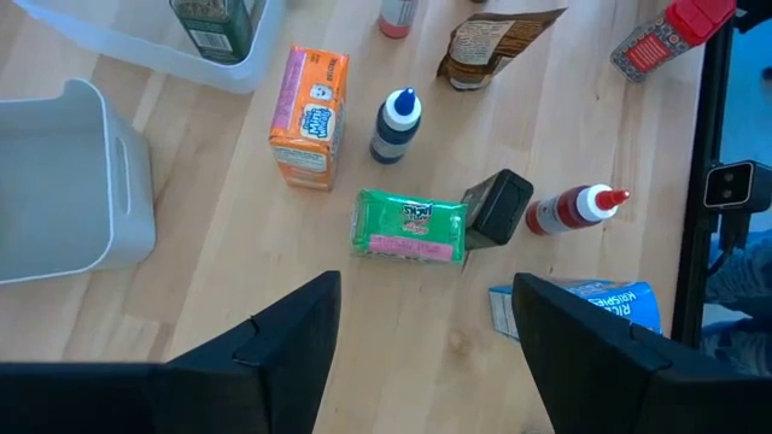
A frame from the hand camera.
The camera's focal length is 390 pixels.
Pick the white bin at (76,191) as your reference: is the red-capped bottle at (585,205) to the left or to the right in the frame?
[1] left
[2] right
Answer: 2
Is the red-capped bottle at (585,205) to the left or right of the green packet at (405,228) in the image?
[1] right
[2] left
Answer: 1
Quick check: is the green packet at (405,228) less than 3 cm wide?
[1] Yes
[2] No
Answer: 2
